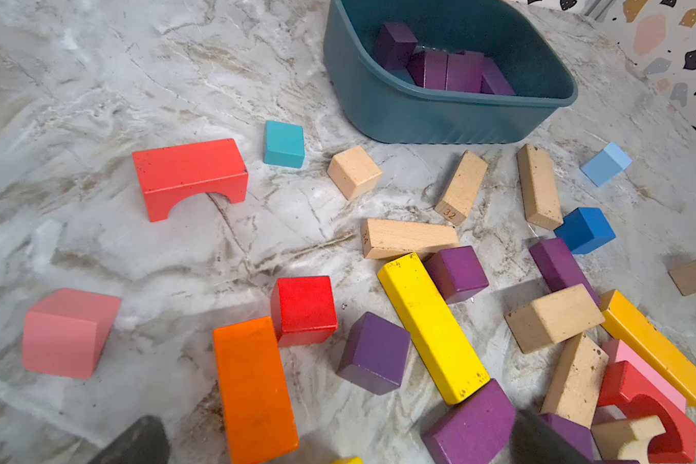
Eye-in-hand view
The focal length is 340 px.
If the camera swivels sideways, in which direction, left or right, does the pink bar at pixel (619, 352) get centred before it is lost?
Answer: Right.
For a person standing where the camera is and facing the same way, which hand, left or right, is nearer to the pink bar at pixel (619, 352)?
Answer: Right.
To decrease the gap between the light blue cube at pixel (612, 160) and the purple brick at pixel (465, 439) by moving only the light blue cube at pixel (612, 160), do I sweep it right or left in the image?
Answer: Left.
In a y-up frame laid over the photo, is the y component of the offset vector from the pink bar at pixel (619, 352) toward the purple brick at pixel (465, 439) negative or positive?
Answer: Negative.
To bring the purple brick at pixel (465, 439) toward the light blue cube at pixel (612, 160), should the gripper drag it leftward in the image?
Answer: No.
